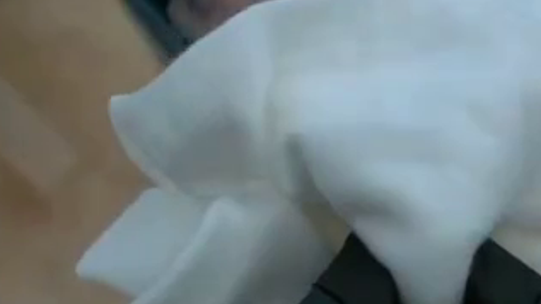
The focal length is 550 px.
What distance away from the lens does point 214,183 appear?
0.12m

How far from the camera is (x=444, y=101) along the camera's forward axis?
94mm

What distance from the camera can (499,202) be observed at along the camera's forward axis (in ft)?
0.30

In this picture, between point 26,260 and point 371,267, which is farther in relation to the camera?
point 26,260

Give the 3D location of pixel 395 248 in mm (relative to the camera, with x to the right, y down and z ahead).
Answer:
(19, 15, 83)

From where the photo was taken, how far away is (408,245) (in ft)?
0.27

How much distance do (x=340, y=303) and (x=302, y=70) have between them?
5.1 centimetres

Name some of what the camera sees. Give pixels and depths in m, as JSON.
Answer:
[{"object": "white garment", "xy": [434, 258], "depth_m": 0.081}]

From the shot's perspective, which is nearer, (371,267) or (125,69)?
(371,267)

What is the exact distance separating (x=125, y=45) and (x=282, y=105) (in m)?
0.51

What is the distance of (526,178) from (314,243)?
0.04m

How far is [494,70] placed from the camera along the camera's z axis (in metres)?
0.09

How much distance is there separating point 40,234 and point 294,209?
0.43 m

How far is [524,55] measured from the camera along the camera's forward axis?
0.09 metres

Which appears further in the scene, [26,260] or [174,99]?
[26,260]

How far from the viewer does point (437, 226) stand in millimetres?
83

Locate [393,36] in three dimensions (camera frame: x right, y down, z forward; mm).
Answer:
(22, -21, 99)

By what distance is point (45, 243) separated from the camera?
484 mm
